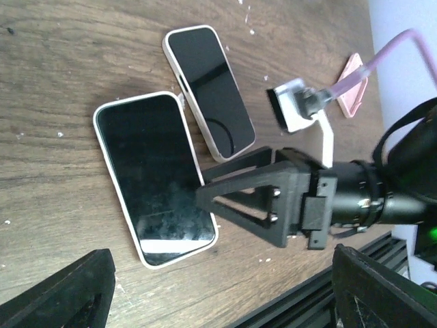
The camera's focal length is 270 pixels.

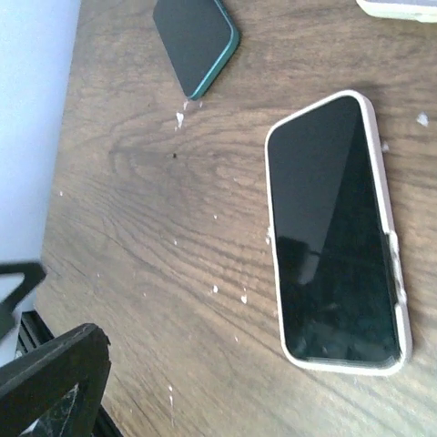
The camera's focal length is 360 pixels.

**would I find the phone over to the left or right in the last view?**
right

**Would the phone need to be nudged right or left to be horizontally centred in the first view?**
right

